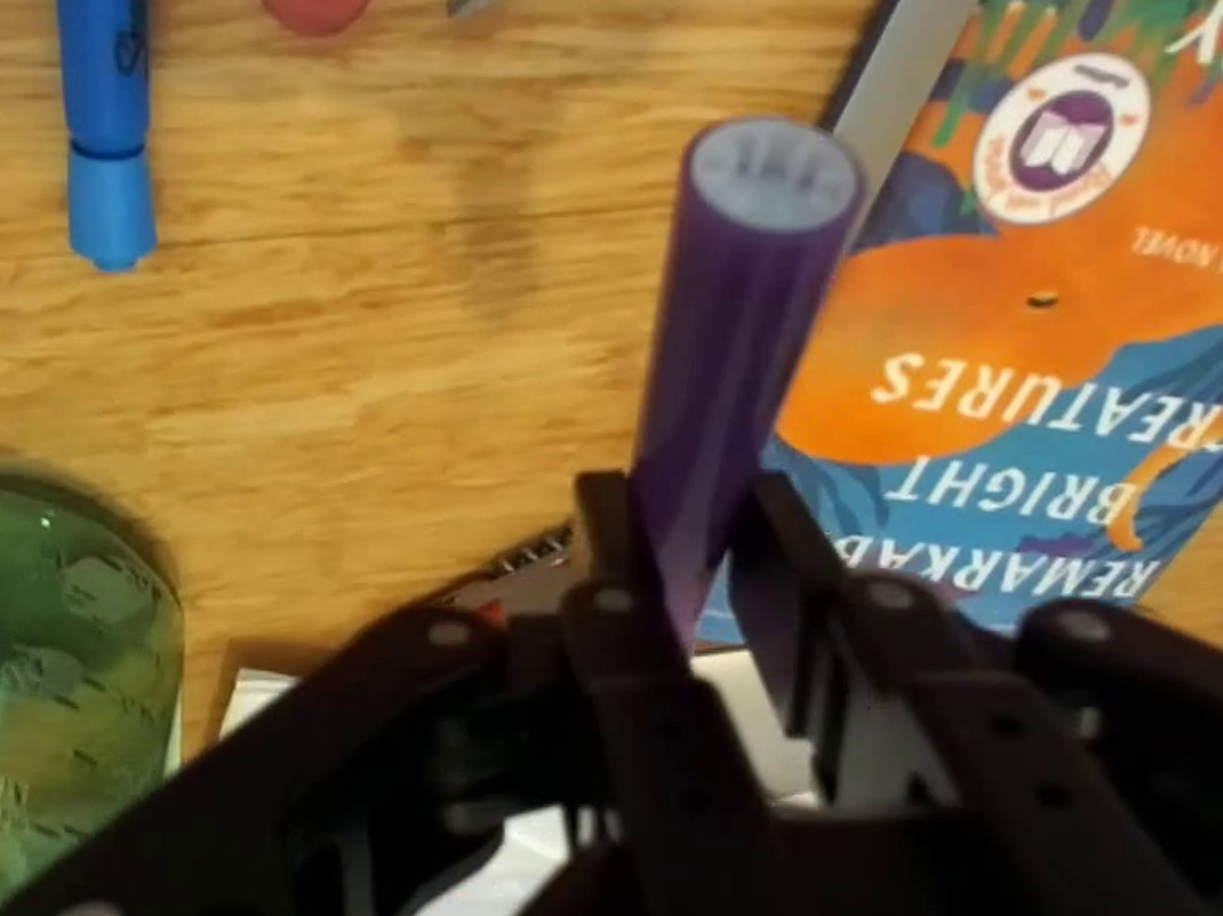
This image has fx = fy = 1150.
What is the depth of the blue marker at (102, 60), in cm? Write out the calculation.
Real size ≈ 1.6 cm
Edges: (62, 61), (149, 60)
Apparent size = √((149 - 62)² + (61 - 60)²) = 87 px
Depth = focal length · real size / apparent size = 1150 · 1.6 / 87 = 21.1 cm
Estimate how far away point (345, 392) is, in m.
0.29
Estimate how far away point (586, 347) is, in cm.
29.7
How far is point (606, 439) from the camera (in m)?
0.32
